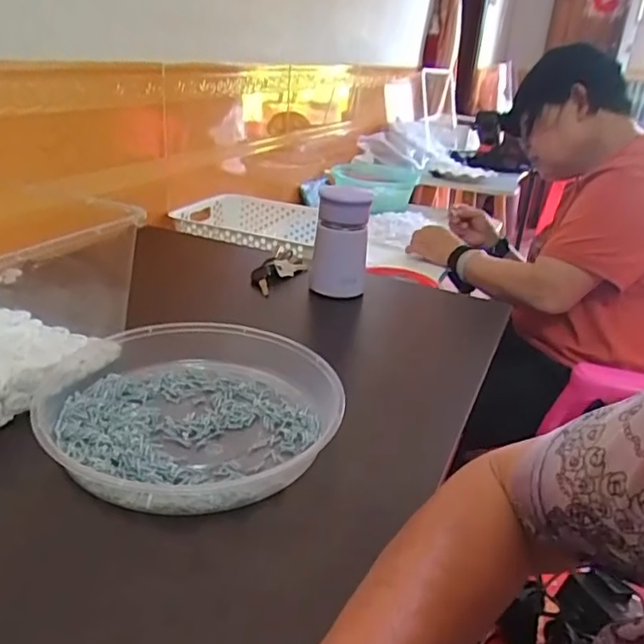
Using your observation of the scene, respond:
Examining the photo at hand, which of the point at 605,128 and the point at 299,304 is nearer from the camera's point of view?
the point at 299,304

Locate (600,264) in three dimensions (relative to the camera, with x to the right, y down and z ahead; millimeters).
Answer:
(473, -97, 1007)

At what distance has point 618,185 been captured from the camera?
98.4 centimetres

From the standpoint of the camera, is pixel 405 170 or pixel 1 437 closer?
pixel 1 437

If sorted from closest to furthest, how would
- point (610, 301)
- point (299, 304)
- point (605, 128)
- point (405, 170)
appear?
point (299, 304)
point (610, 301)
point (605, 128)
point (405, 170)

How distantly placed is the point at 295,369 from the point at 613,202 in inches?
27.79

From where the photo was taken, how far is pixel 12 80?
2.476 ft

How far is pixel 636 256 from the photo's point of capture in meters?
0.997

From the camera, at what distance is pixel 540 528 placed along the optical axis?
317 mm

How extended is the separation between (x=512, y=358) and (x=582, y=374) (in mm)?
150

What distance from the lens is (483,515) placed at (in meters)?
0.327

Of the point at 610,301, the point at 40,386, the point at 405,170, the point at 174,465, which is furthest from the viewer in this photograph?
the point at 405,170

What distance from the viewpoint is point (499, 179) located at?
6.132 ft

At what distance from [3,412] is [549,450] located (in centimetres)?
40.3

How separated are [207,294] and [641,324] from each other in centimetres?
74.5

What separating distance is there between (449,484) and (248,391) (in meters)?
0.236

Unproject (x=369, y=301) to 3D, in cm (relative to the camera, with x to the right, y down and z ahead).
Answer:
(6.2, -2.7, 77.9)

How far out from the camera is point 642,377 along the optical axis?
924 millimetres

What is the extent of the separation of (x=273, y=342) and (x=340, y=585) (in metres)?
0.259

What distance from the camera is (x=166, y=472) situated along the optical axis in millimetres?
426

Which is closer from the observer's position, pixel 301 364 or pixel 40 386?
pixel 40 386

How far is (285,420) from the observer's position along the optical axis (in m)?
0.499

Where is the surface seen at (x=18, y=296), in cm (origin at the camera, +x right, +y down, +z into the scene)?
(-37.2, -3.2, 72.7)
